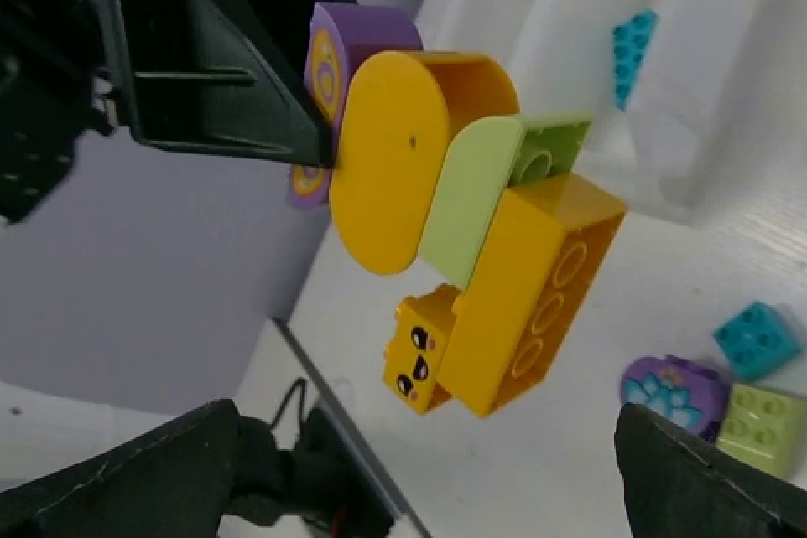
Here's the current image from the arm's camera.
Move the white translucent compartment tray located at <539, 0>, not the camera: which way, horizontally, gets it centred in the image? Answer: left
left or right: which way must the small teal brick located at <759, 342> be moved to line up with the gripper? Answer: left
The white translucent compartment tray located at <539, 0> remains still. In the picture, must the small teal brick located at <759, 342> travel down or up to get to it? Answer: up
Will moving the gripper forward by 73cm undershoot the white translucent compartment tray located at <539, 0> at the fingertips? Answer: No.
